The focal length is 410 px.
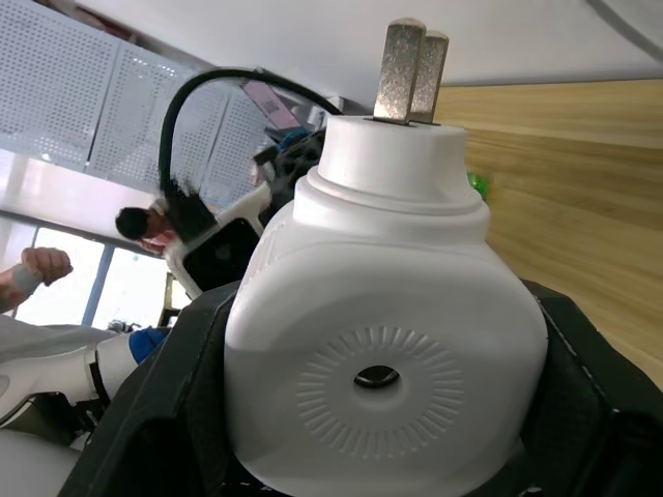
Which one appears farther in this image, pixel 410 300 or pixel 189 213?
pixel 189 213

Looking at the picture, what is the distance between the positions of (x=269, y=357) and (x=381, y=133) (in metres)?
0.041

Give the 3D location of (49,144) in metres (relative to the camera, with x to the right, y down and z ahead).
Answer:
(-0.851, -0.313, 1.205)

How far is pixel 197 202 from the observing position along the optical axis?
20.9cm

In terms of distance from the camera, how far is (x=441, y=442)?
0.249 feet

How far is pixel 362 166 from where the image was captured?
0.222 ft

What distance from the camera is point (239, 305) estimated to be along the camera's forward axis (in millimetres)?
67

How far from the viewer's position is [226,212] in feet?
0.709

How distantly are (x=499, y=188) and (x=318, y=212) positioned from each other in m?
0.410

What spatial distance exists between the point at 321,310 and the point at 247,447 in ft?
0.106

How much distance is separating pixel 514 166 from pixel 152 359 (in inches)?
17.13

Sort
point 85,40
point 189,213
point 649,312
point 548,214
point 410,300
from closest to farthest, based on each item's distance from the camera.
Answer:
point 410,300
point 189,213
point 649,312
point 548,214
point 85,40

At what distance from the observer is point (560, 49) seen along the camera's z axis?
390mm

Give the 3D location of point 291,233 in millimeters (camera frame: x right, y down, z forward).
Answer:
(-7, -3, 74)

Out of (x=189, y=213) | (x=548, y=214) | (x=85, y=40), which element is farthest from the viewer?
(x=85, y=40)

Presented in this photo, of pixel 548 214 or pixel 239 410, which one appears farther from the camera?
pixel 548 214

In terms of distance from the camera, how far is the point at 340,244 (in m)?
0.066

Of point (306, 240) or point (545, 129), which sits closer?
point (306, 240)

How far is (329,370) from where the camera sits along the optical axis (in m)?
0.069

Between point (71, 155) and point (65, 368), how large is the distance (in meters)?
1.136

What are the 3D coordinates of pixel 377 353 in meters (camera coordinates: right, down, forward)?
(0.008, 0.018, 0.069)

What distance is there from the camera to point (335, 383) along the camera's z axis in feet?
0.232
